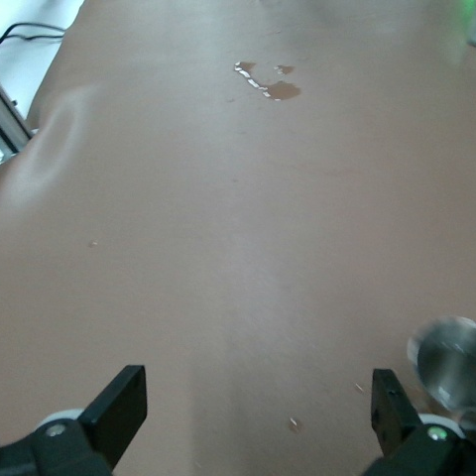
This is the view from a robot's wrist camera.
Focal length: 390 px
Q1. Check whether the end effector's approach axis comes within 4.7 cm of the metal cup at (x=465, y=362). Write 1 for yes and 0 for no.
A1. 0

